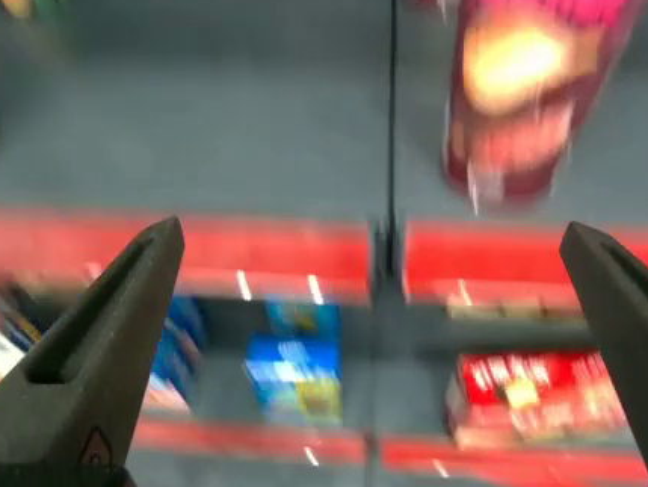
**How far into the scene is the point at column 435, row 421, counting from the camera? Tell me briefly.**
About 0.58 m from the camera.

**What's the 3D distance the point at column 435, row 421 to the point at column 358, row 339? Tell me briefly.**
It's about 0.14 m.

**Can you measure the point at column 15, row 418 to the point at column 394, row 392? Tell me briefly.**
That's roughly 0.57 m.

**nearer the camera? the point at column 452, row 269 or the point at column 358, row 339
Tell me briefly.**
The point at column 452, row 269, by the look of it.

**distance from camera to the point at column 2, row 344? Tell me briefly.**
0.55 m from the camera.

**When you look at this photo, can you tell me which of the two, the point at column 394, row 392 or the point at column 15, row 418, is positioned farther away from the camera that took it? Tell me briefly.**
The point at column 394, row 392 is deeper.

